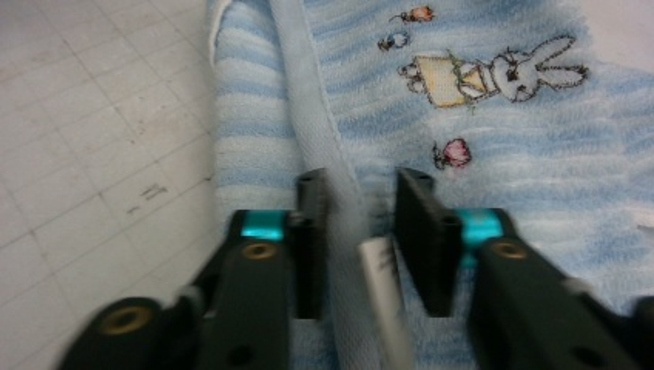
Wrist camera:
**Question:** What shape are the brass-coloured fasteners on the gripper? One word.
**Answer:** Round

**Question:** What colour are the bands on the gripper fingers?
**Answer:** The bands are teal.

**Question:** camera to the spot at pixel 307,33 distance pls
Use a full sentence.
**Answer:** In camera coordinates, the spot at pixel 307,33 has a depth of 147 mm.

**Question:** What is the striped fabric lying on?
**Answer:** a white surface with grid lines

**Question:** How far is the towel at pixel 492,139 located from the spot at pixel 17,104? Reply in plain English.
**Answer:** Straight-line distance, the towel at pixel 492,139 to the spot at pixel 17,104: 194 mm.

